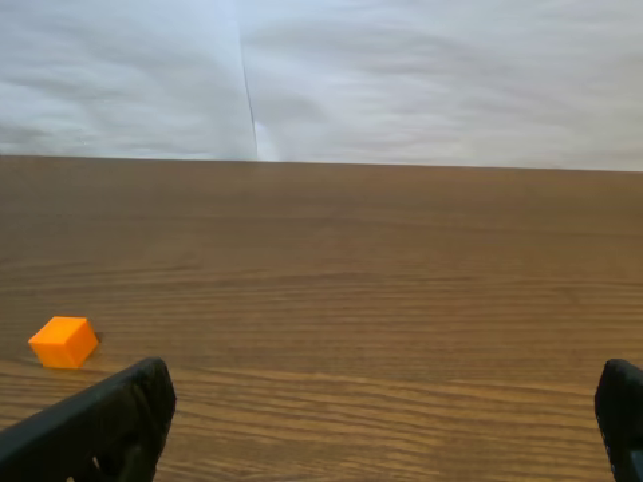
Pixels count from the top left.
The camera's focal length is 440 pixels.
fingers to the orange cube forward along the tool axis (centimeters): 15.9
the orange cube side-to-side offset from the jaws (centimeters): 22.9 left
